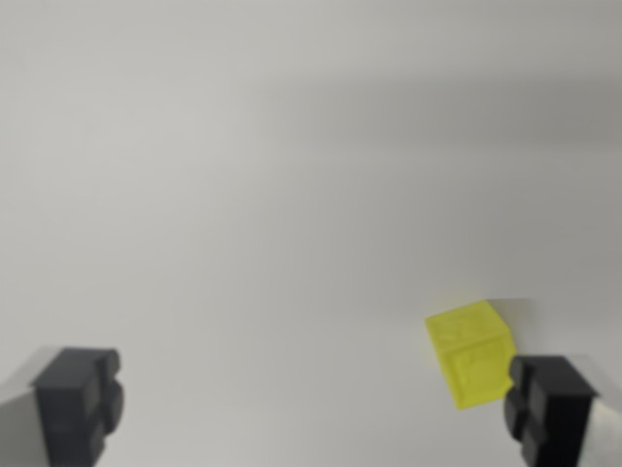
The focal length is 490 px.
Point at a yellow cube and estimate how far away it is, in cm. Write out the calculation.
Pixel: (471, 338)
Edge pixels: (461, 307), (492, 400)
Size in pixels = √((492 − 461)² + (400 − 307)²) = 98 px
Real size ≈ 7.4 cm
Depth = focal length × real size ÷ size in pixels = 490 × 7.4 ÷ 98 = 37.0 cm
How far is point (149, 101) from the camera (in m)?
0.372
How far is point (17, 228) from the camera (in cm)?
40.1
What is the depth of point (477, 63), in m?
0.361
